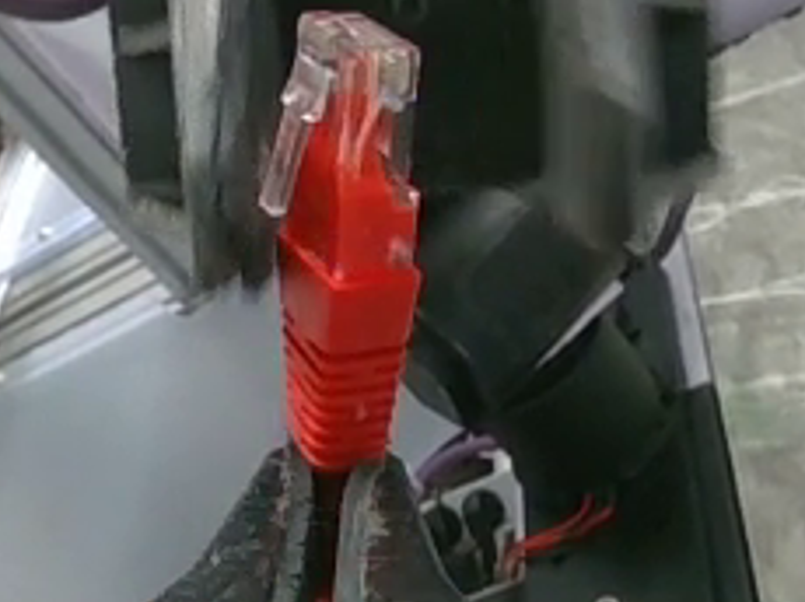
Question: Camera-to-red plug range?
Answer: approximately 4.6 inches

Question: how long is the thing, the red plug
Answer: approximately 1.7 inches

